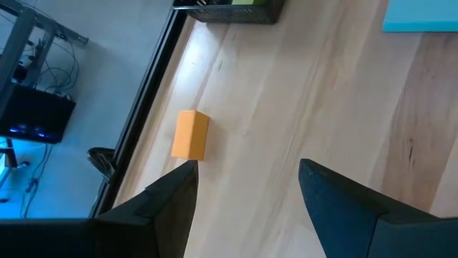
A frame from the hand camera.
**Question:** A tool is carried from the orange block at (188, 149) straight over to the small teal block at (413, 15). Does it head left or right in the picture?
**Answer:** Right

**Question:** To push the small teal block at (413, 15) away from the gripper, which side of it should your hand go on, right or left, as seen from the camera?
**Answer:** Left

